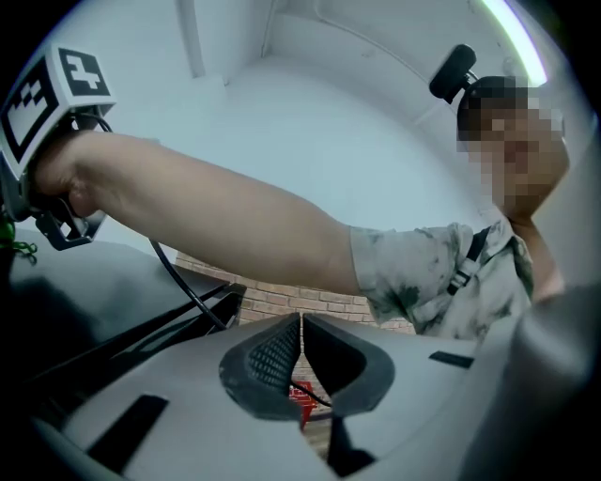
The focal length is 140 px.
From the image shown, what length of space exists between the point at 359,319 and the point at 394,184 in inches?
37.81

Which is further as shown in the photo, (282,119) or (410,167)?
(410,167)

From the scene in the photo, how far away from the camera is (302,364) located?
72.5cm

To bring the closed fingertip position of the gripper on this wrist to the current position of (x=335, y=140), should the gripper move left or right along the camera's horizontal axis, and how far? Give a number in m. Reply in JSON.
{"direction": "right", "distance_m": 0.210}

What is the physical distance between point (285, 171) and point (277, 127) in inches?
11.86

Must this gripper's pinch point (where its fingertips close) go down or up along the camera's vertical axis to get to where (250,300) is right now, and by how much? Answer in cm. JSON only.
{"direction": "down", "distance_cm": 26.4}

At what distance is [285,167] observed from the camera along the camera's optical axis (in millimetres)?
656

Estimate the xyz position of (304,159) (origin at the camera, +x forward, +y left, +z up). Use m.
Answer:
(0.686, -0.024, 0.430)

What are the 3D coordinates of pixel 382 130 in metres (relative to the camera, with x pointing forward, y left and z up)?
(0.888, -0.675, 0.907)

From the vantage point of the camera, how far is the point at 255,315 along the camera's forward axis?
0.698 meters

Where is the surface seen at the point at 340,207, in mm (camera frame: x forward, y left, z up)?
(712, -210, 176)

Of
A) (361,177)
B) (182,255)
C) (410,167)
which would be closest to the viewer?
(182,255)

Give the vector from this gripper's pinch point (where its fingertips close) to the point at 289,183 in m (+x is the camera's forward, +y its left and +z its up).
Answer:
(0.545, 0.058, 0.330)

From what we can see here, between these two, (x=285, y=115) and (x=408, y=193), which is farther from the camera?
(x=408, y=193)

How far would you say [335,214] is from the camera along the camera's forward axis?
2.301 feet

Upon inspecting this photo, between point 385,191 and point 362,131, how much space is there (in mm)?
479

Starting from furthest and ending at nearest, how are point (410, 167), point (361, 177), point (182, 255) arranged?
point (410, 167) → point (361, 177) → point (182, 255)

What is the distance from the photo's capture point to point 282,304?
29.08 inches

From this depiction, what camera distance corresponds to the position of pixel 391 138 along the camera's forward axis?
0.902 m

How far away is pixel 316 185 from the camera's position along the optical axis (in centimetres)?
68.9

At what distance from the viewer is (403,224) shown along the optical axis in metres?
0.832

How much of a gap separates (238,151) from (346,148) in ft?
2.071

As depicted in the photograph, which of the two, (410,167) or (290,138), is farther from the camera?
(410,167)

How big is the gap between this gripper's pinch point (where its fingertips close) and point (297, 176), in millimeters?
672

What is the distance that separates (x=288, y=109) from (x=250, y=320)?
1.270 m

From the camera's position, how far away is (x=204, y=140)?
56.5 centimetres

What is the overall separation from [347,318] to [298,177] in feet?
2.935
